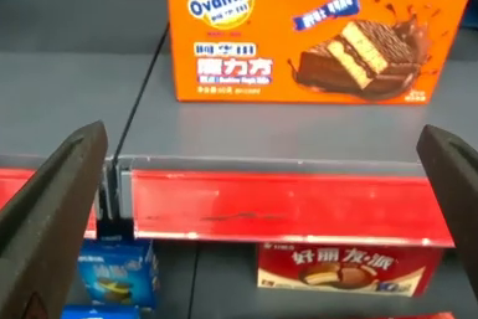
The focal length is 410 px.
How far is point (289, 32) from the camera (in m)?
0.26
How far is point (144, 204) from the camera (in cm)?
24.8
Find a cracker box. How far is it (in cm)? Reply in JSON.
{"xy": [385, 271], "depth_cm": 59.8}
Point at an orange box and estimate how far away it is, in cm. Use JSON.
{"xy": [317, 11], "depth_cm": 24.9}
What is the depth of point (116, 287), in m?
0.57
